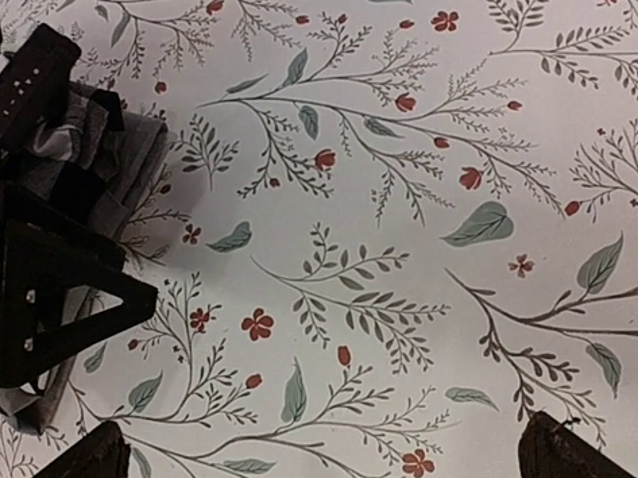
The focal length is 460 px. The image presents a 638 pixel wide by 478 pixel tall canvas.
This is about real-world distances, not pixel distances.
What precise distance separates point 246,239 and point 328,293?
5.6 cm

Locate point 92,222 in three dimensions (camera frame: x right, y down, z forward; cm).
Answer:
(-15.0, -1.0, 28.0)

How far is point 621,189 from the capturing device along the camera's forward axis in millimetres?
188

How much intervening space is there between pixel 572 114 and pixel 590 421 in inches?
5.88

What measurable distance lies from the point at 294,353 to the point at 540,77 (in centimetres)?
19.1

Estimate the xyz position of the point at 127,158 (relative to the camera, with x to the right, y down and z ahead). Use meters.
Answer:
(-0.127, -0.052, 0.283)

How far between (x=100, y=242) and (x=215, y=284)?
6.8 centimetres

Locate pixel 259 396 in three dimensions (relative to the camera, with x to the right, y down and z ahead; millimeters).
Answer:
(-30, 79, 222)

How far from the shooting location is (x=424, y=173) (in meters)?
0.223

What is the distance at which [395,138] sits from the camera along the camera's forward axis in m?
0.233

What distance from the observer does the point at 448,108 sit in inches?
8.95

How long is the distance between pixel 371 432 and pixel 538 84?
19.4 cm

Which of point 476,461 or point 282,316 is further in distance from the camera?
point 282,316

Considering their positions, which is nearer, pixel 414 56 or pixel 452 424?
pixel 452 424

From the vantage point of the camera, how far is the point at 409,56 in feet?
0.796

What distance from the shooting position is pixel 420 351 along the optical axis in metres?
0.204

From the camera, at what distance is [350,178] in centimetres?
23.6

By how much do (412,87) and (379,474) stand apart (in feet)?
0.650

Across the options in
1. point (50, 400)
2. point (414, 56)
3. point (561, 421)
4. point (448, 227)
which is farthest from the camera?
point (50, 400)

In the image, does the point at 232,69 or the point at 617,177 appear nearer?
the point at 617,177

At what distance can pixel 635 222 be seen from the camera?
18.3 centimetres

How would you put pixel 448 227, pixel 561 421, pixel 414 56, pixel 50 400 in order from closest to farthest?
pixel 561 421 < pixel 448 227 < pixel 414 56 < pixel 50 400

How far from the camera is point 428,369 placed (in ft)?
0.657
